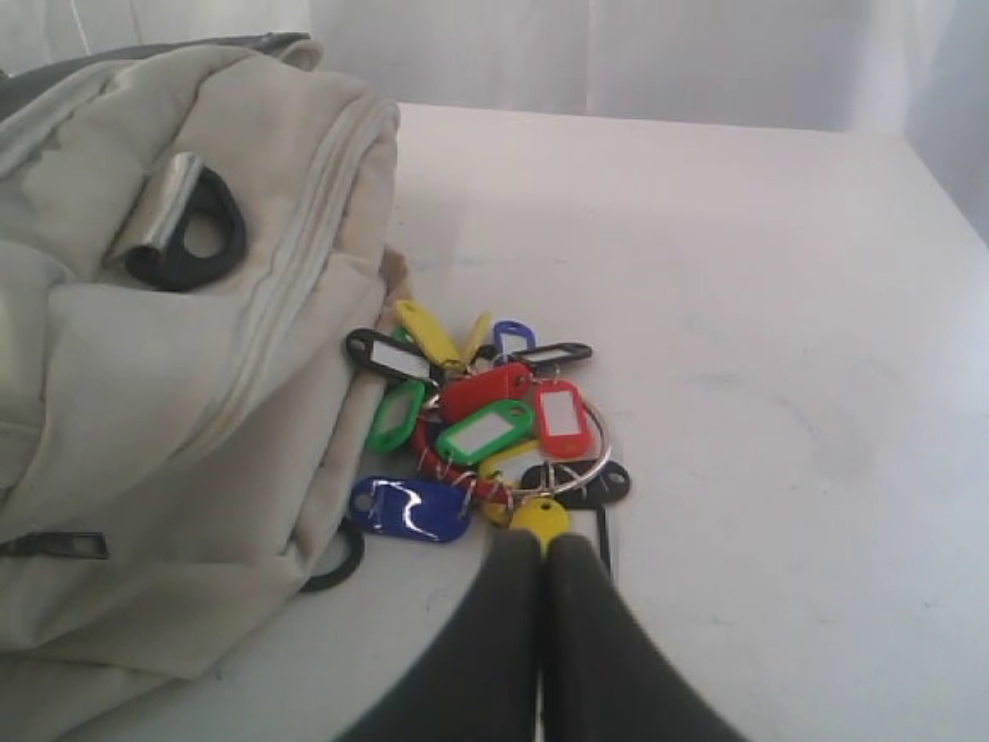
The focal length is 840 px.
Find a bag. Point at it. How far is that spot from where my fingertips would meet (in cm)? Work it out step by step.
Where the fingertips would meet: at (540, 596), depth ≈ 12.0 cm
Bag: at (188, 427), depth ≈ 20.6 cm
Forward = object depth - fingertip depth = 20.6 - 12.0 = 8.6 cm
Right of the fingertips ≈ -8.6 cm
Down from the fingertips ≈ -1.9 cm
Distance = √(forward² + right² + down²) = √(8.6² + (-8.6)² + (-1.9)²) = 12.3 cm
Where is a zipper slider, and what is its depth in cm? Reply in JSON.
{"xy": [46, 544], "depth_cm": 25.0}
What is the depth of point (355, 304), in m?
0.283
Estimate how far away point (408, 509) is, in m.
0.328
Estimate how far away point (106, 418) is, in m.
0.188
